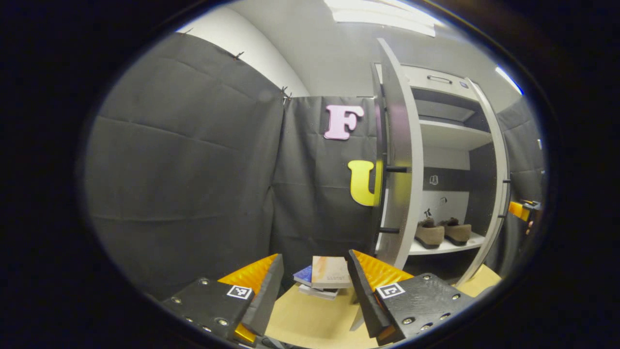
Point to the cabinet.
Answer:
(450,135)

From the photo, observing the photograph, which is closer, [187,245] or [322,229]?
[187,245]

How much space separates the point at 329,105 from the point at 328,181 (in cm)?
60.8

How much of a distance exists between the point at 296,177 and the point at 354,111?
0.65 metres

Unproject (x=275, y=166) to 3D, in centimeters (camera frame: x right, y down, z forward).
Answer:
(-24.0, -7.9, 104.5)

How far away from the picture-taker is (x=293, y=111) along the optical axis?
3.464ft

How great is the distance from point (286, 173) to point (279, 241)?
545 mm

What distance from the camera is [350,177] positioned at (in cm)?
93.0

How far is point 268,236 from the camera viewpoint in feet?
3.44

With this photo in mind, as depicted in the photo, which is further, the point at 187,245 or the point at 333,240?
the point at 333,240

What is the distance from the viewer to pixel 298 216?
984 millimetres

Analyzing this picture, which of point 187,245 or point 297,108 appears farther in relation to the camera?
point 297,108

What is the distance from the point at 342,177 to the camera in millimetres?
945

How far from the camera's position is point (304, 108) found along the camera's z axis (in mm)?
1038

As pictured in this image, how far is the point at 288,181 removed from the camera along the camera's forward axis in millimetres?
1017

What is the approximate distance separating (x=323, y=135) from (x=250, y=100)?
55.9cm

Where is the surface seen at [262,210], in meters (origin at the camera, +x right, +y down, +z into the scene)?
(-0.329, 0.267, 1.016)

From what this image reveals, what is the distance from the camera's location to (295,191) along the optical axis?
100.1cm
